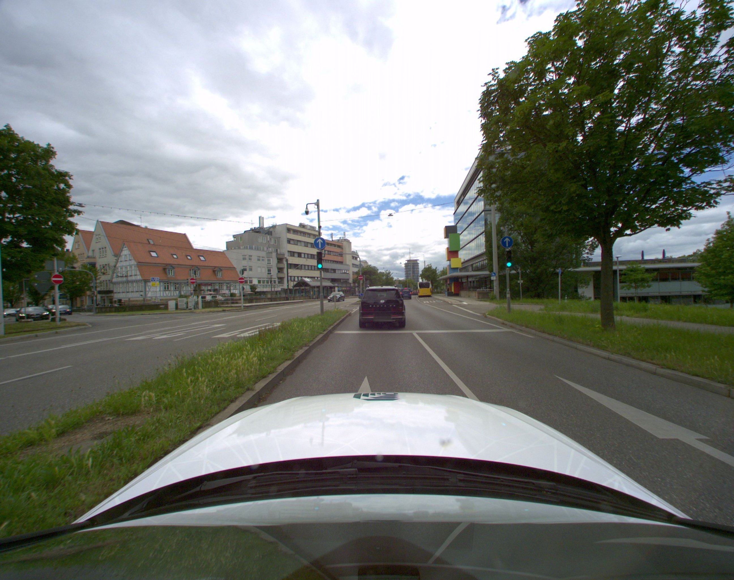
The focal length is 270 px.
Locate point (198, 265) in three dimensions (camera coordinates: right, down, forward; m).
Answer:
(-34.66, -4.48, 54.90)

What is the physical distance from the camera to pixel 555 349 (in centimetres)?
668

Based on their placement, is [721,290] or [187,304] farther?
[187,304]

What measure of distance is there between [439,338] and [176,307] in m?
33.3

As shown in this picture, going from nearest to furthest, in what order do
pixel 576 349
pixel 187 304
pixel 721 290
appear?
pixel 576 349, pixel 721 290, pixel 187 304

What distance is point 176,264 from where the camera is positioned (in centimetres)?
5125

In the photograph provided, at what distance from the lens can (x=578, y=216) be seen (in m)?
7.44

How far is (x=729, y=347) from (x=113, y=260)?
7331 centimetres

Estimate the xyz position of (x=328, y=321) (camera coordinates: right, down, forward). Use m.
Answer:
(-1.75, 1.30, 10.86)

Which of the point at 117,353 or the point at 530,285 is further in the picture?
the point at 530,285

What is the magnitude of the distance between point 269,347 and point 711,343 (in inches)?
360

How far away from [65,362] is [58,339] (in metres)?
6.38

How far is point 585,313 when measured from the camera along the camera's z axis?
9.91 metres

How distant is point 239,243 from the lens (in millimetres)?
76293

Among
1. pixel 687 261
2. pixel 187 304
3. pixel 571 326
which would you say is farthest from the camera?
pixel 687 261

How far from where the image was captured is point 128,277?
47.3 meters

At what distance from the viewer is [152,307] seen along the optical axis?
30744 mm

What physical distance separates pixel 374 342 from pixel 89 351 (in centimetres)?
816

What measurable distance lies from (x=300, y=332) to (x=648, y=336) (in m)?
8.71

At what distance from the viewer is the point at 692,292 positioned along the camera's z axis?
37421 millimetres

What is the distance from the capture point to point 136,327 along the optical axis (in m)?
14.1

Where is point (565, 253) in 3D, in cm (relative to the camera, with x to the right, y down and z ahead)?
(1829, -330, 2598)

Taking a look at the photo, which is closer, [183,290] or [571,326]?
[571,326]
